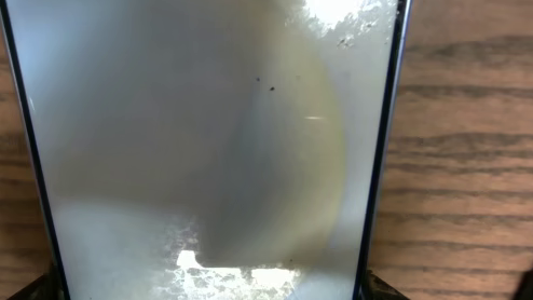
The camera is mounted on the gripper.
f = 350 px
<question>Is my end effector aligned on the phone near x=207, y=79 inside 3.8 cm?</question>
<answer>No</answer>
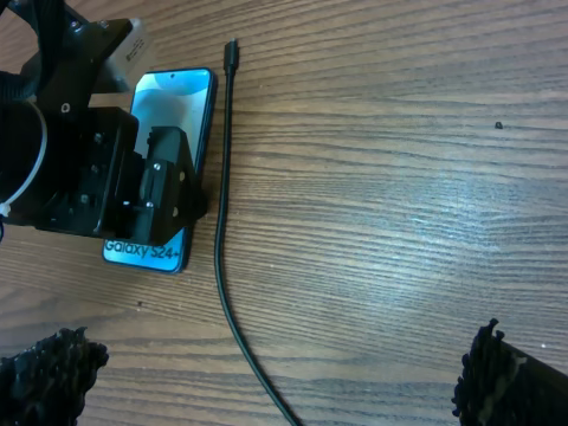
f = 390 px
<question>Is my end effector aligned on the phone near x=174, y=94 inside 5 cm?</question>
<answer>No</answer>
